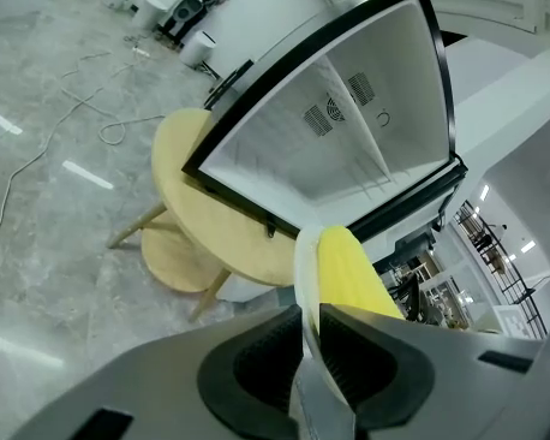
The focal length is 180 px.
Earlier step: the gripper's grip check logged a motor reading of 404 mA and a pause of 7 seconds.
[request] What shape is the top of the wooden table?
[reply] The top of the wooden table is round.
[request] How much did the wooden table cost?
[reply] The photo can't tell us what the wooden table cost.
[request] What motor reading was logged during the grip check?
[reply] 404 mA
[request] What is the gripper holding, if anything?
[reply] A yellow and white object
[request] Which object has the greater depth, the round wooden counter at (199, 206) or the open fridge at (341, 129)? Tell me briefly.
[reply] The open fridge is more distant.
